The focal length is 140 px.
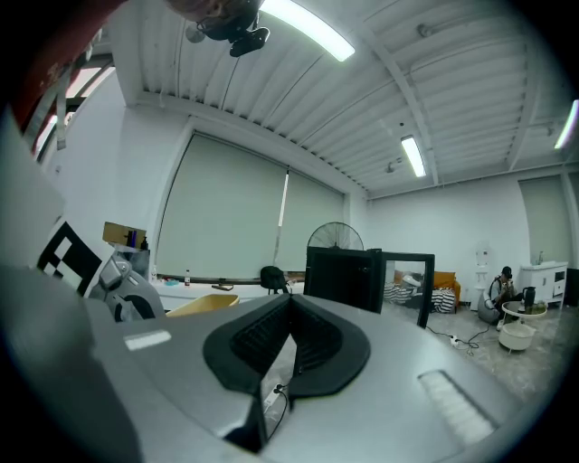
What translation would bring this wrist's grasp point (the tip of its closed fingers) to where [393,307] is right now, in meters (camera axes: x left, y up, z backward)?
(-0.542, -0.371, -0.460)

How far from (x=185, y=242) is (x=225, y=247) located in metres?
0.55

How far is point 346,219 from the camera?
3.24 meters

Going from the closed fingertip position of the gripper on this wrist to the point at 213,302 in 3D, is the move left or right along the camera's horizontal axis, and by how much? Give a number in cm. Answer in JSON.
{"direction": "left", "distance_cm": 16.9}

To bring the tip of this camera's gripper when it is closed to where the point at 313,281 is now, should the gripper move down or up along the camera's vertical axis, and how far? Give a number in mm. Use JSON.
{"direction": "down", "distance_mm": 226}

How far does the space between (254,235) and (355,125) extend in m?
2.31

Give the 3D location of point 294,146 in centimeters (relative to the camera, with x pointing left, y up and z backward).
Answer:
(-4.1, 146.6, -224.8)

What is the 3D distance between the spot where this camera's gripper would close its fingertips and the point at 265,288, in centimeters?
211.0

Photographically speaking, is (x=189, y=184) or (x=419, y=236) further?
(x=419, y=236)

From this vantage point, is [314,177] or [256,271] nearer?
[256,271]

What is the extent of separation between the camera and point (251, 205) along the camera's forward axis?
2085 mm

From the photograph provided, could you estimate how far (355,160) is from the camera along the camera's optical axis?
2462mm

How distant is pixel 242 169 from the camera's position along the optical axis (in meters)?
2.00

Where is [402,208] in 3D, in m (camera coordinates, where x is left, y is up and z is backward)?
(-2.794, 0.480, -2.909)

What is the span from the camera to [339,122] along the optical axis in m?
1.67

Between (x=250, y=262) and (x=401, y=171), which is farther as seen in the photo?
(x=401, y=171)

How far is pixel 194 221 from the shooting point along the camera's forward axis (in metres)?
1.59

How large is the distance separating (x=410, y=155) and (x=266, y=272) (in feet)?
9.38

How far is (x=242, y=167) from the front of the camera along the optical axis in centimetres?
200.9

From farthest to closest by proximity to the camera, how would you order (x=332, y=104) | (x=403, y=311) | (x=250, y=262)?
(x=250, y=262)
(x=332, y=104)
(x=403, y=311)

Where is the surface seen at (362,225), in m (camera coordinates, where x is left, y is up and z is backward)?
(-1.882, 0.046, -3.430)

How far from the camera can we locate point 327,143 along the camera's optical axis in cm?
214.6

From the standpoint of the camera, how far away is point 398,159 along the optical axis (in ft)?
6.90

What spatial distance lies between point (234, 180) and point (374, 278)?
82.22 inches

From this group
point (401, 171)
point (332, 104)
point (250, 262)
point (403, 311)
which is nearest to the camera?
point (403, 311)

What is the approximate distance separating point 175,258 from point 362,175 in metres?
3.86

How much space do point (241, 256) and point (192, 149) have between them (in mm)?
1763
